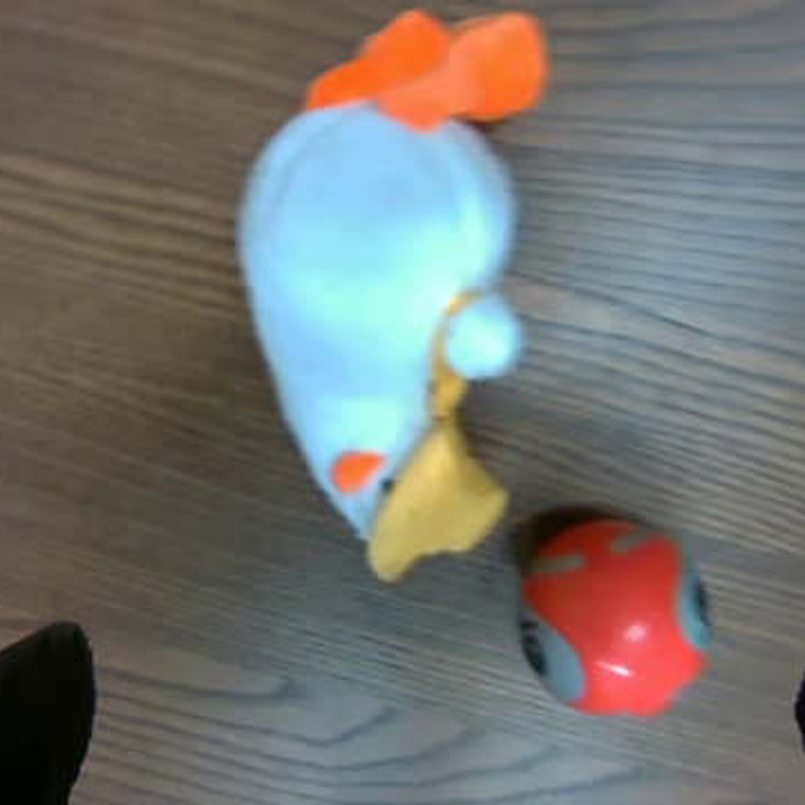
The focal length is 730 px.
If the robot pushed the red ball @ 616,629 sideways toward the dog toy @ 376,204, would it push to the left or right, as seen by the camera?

left

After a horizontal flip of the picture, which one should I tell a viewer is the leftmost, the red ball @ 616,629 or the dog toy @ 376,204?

the red ball

